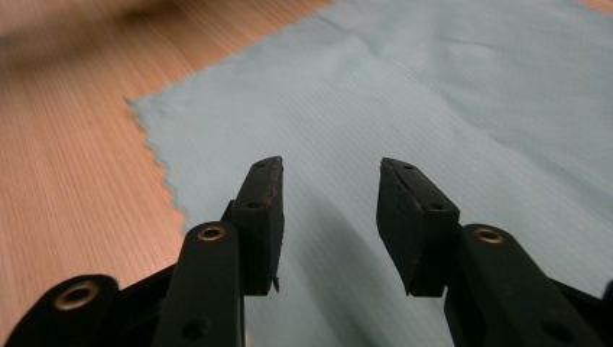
Along the camera's viewing axis, the spot at pixel (x=346, y=114) is 0.16 m out.
The picture puts the cloth seen at (x=434, y=93) at a depth of 0.16 m.
Of the spot at pixel (x=470, y=96) and the spot at pixel (x=495, y=330), the more remote from the camera is the spot at pixel (x=470, y=96).
Looking at the spot at pixel (x=435, y=86) and the spot at pixel (x=553, y=242), the one further back is the spot at pixel (x=435, y=86).
The z-distance from the camera to the spot at pixel (x=388, y=51) is 0.18 m.
The 3D distance between the spot at pixel (x=495, y=330) and the cloth seen at (x=434, y=93) comes to 0.13 m.
The spot at pixel (x=250, y=32) appears at a camera distance of 0.20 m.
